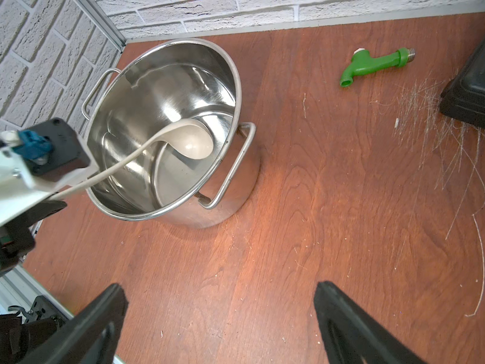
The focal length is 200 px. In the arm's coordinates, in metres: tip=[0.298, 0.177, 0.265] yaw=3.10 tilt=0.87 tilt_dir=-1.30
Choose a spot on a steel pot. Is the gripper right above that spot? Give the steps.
Steel pot: at (218, 217)
Spot straight below the gripper: (279, 271)
Error right in the image ~ -0.093 m
Error up in the image ~ 0.079 m
Image right, in the arm's axes = (cos(yaw), sin(yaw)) = (cos(3.10), sin(3.10)) = (-0.999, 0.042)
Image up, in the arm's axes = (-sin(yaw), cos(yaw)) = (-0.042, -0.999)
Move = error right * image right + error up * image up = -0.093 * (-0.999, 0.042) + 0.079 * (-0.042, -0.999) = (0.090, -0.083) m
New position = tip + move = (0.298, 0.177) + (0.090, -0.083) = (0.388, 0.094) m
Distance to move = sqrt(0.090**2 + (-0.083)**2) = 0.122 m
Lined up (within 0.02 m)? 0.122 >= 0.02, so no
